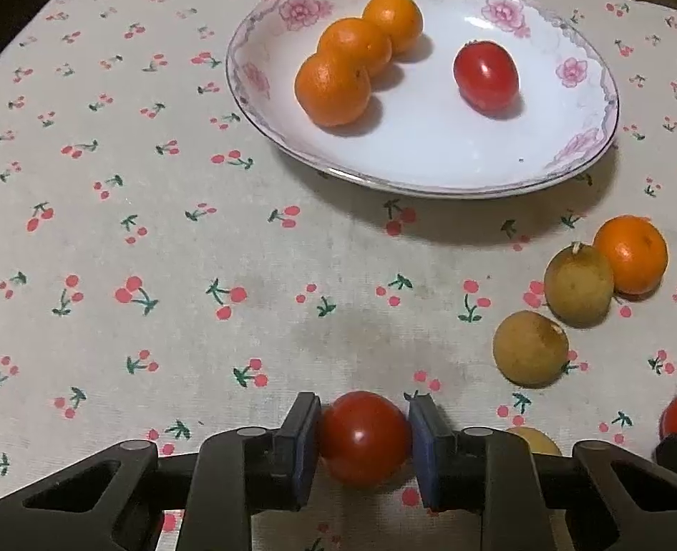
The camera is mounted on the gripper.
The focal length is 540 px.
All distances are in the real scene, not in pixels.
Measured point to point, the spot at (592, 501) and the spot at (175, 21) are 0.34 meters apart.
From the spot at (127, 236) to the spot at (235, 141) it is 0.07 meters.
The spot at (175, 21) and the spot at (592, 501) differ in depth, and the closer of them is the spot at (592, 501).
In camera coordinates, the spot at (21, 223) has a depth of 0.22 meters.
The camera is separated from the spot at (127, 236) by 0.21 meters.
Comparing the spot at (381, 537) with the spot at (235, 141), the nearer to the camera is the spot at (381, 537).
